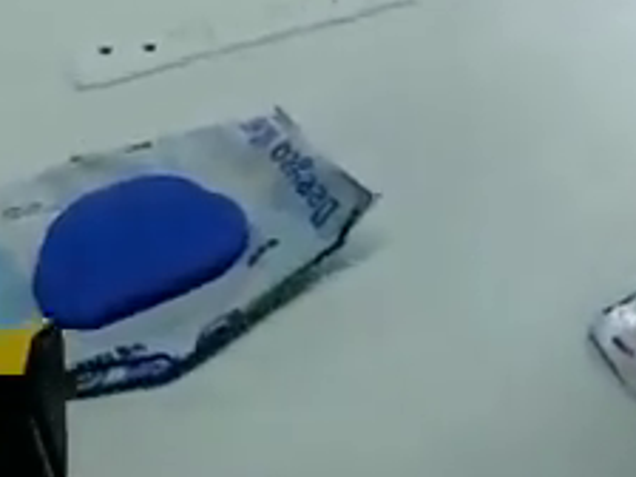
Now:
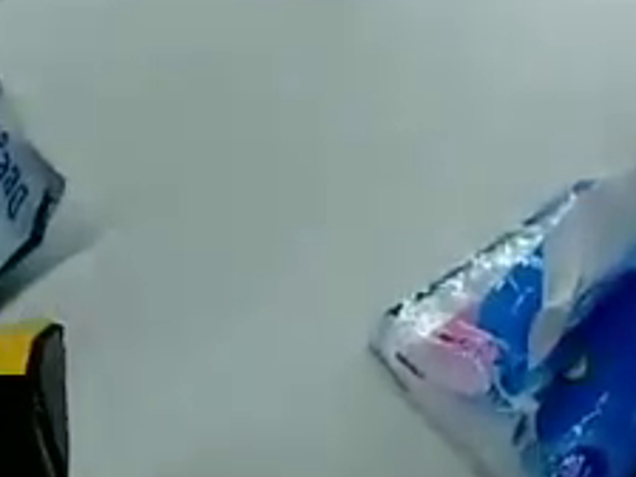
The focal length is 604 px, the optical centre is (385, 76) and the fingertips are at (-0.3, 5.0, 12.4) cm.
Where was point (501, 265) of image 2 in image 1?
out of view
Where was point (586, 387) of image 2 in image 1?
out of view
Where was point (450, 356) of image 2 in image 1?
out of view
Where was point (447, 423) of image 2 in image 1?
out of view
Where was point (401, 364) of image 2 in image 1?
[614, 346]
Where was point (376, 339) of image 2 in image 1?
[594, 328]
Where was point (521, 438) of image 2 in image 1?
out of view
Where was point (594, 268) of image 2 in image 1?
out of view
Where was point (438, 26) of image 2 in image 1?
[621, 105]
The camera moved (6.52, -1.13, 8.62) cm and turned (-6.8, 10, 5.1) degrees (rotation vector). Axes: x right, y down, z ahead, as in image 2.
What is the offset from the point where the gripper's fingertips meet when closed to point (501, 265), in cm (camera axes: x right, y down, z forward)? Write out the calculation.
In image 1: out of view, so can't triangulate
Depth by eye: about 23.0 cm
Right of the camera: about 4.6 cm
Down from the camera: about 7.6 cm
From the fingertips = (right, down, depth) - fingertips = (4.6, 7.6, 23.0) - (-0.3, 5.0, 12.4) = (4.9, 2.6, 10.6) cm
Is that point where the fingertips would close? no
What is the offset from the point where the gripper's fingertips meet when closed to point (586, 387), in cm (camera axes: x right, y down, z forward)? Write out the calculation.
In image 1: out of view, so can't triangulate
Depth by eye: about 18.7 cm
Right of the camera: about 7.2 cm
Down from the camera: about 11.2 cm
From the fingertips = (right, down, depth) - fingertips = (7.2, 11.2, 18.7) - (-0.3, 5.0, 12.4) = (7.5, 6.2, 6.3) cm
Is that point where the fingertips would close? no
